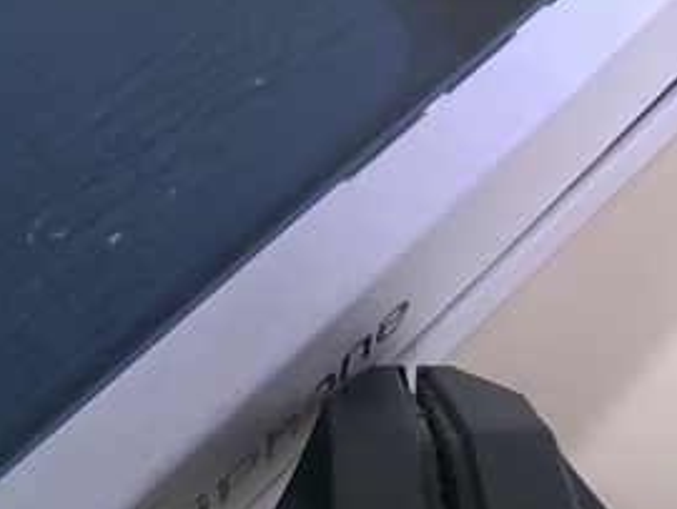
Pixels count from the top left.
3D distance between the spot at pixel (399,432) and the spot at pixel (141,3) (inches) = 2
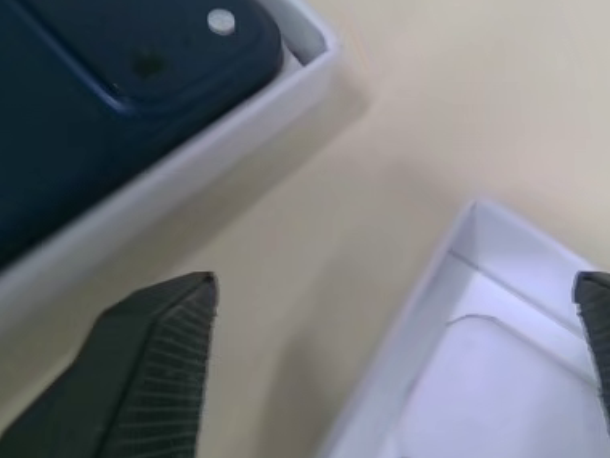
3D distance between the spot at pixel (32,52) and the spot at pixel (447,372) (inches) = 5
